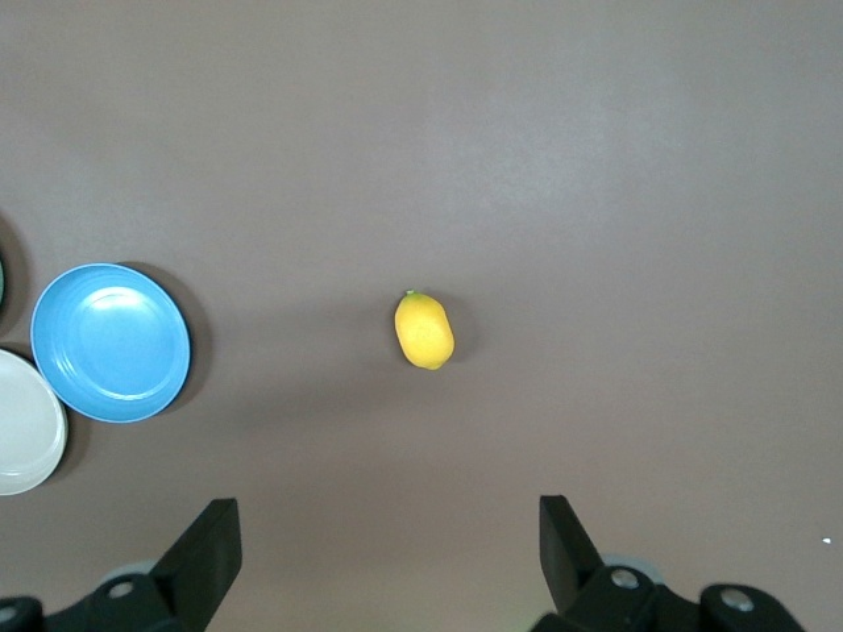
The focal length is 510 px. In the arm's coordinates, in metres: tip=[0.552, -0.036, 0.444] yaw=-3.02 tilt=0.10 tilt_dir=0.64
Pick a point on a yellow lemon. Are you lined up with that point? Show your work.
Yellow lemon: pixel (424, 331)
Spot straight below the gripper: (442, 312)
Offset right in the picture ≈ -0.018 m
Offset up in the picture ≈ -0.017 m
Picture right, in the arm's axes = (cos(yaw), sin(yaw)) = (cos(-3.02), sin(-3.02)) = (-0.993, -0.121)
Picture up, in the arm's axes = (-sin(yaw), cos(yaw)) = (0.121, -0.993)
Move = offset right × picture right + offset up × picture up = -0.018 × (-0.993, -0.121) + (-0.017) × (0.121, -0.993) = (0.016, 0.019) m
New position = tip + move = (0.552, -0.036) + (0.016, 0.019) = (0.568, -0.017) m
Length of the move = √(0.016² + 0.019²) = 0.025 m
Lined up (within 0.02 m)? 0.025 ≥ 0.02, so no
